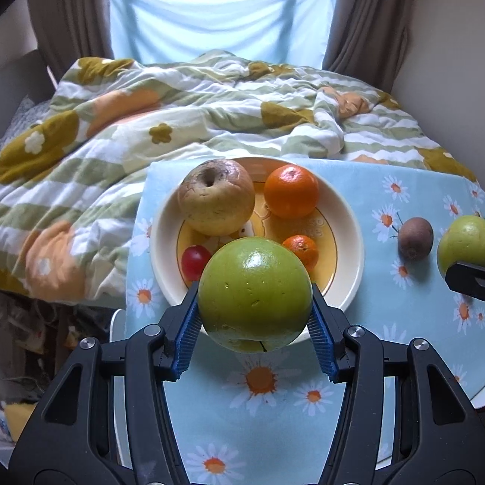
Operator: Please check if the yellowish apple at x=215, y=201's width goes beyond 0.04 m. (Y/N)
Robot: Y
Operator: What's the distance from my viewpoint to the red cherry tomato? Use m.
Robot: 0.19
Operator: Who's closer to the camera, the green apple at x=255, y=290 or the striped duvet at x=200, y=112?
Robot: green apple
Operator: Which is further into the scene, the cream bowl or the yellowish apple at x=215, y=201?
Robot: cream bowl
Operator: How much is the distance from the green apple at x=255, y=290 to the striped duvet? Use m.
Robot: 0.64
